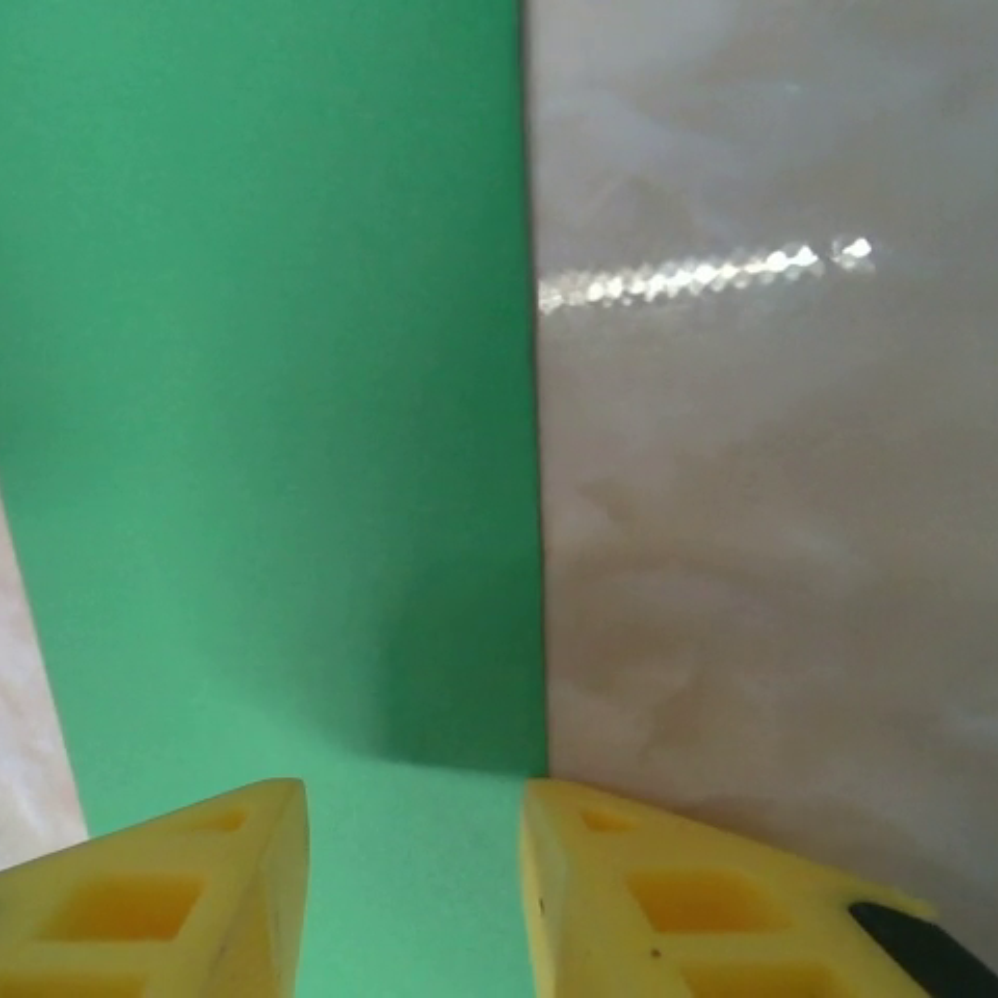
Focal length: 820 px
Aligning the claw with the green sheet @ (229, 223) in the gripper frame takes 2.0 cm to the left and 6.2 cm up.
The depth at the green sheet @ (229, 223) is 8.9 cm.
